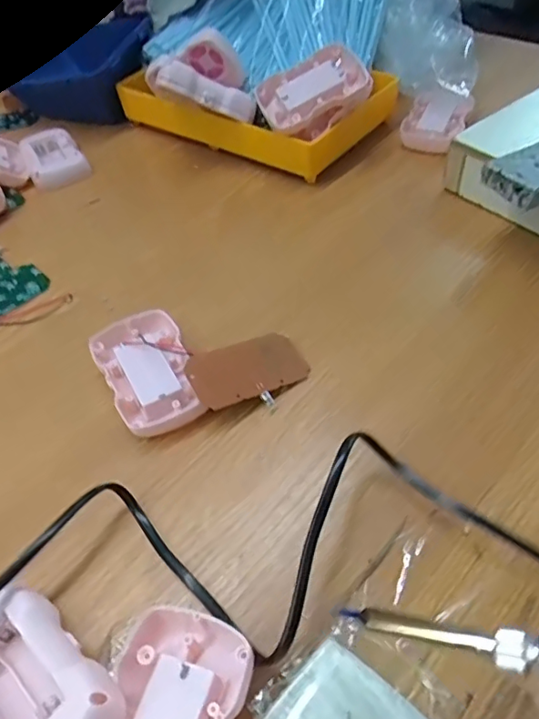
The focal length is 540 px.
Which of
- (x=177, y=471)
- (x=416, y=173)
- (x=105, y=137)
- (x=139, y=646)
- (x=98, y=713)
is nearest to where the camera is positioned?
(x=98, y=713)

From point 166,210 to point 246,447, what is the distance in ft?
0.878

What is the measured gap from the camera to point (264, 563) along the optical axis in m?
0.261

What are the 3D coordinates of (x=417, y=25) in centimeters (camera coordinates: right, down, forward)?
(14.5, -32.8, 53.2)

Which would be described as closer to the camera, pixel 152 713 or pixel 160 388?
pixel 152 713

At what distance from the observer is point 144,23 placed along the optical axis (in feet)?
1.866

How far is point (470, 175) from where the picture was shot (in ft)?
1.380

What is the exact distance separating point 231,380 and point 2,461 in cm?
14.4

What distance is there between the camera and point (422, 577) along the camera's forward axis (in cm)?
25.3

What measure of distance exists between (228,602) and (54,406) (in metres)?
0.169

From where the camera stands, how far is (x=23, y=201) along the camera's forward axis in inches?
19.34

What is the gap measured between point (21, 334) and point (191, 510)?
0.616 feet

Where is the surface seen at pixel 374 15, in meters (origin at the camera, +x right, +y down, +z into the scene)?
(0.101, -0.330, 0.522)

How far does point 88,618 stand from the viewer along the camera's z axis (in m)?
0.248

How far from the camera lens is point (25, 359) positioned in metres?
0.364

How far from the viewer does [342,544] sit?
0.868ft

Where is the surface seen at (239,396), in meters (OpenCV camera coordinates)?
(-0.017, 0.021, 0.313)

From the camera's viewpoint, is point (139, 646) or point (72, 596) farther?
point (72, 596)

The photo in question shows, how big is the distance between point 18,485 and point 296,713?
0.634 ft

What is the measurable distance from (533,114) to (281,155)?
205mm

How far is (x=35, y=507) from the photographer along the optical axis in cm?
30.1

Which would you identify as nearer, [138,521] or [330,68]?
[138,521]

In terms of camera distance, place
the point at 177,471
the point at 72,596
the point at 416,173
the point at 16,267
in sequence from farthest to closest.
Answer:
the point at 416,173
the point at 16,267
the point at 177,471
the point at 72,596
